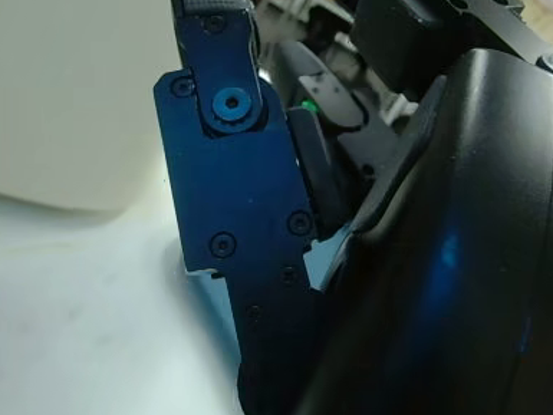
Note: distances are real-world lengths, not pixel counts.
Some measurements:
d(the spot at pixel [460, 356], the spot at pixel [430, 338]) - 0.4 centimeters.
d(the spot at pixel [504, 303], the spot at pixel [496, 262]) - 0.5 centimeters.
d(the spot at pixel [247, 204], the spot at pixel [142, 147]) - 20.7 centimeters.
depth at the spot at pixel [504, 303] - 5.2 centimeters.
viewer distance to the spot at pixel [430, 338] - 5.3 centimeters.
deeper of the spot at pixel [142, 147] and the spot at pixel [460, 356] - The spot at pixel [142, 147].
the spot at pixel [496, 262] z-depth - 5.3 centimeters.
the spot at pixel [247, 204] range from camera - 7.7 centimeters.
